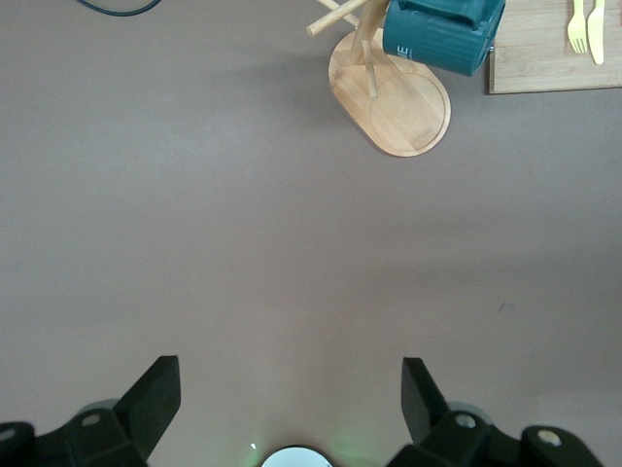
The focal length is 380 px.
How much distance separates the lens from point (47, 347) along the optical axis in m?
0.67

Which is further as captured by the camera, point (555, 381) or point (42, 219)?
point (555, 381)

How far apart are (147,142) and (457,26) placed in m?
0.49

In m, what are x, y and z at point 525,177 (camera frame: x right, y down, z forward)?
(0.351, -0.100, 0.621)

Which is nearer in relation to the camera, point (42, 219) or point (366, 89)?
point (366, 89)

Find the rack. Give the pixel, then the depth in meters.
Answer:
(394, 102), 0.594 meters

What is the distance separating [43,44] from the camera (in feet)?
1.93

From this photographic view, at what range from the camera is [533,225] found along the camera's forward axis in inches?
24.98

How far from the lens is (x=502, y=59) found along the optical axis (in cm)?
57.5

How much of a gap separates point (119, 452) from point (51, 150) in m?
0.69

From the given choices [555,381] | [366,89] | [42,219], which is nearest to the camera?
[366,89]

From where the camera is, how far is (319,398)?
2.263ft

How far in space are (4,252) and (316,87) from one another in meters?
0.60

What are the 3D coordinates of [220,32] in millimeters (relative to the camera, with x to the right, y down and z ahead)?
(-147, -321, 585)

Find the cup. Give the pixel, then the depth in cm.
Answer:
(442,33), 35.3 cm

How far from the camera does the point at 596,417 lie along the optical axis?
2.276ft

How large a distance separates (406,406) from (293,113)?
21.19 inches

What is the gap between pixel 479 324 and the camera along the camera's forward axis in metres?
0.66

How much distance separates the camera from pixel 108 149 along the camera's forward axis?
2.019 feet
